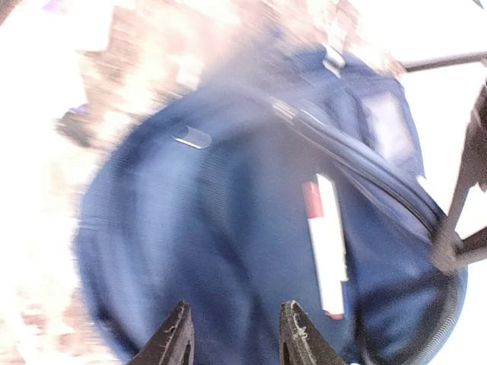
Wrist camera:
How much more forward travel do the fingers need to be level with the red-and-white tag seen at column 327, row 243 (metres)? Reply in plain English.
The red-and-white tag seen at column 327, row 243 lies ahead of the gripper tips, along the gripper axis, by 0.102 metres.
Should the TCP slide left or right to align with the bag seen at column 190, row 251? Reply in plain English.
The side of the gripper that the bag seen at column 190, row 251 is on is the left.
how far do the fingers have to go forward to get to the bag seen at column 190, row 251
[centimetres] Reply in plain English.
The fingertips would come level with the bag seen at column 190, row 251 after a forward move of 5.4 centimetres.
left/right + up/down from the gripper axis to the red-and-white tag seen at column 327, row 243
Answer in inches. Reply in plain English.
The alignment correction needed for the red-and-white tag seen at column 327, row 243 in the gripper's own frame is 3.0 inches to the right and 1.9 inches down.
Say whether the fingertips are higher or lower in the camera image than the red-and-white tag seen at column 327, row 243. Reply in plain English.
In the camera image, the fingertips appear lower than the red-and-white tag seen at column 327, row 243.
